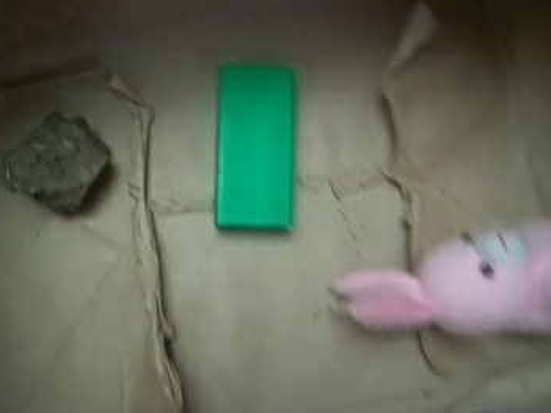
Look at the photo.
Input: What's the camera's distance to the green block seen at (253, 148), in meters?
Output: 0.199 m
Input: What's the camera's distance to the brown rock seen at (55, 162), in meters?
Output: 0.195 m
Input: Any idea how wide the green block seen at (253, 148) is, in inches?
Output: 1.2 in
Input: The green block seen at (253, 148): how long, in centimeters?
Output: 6.5 cm
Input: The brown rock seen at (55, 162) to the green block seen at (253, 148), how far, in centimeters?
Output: 7.5 cm
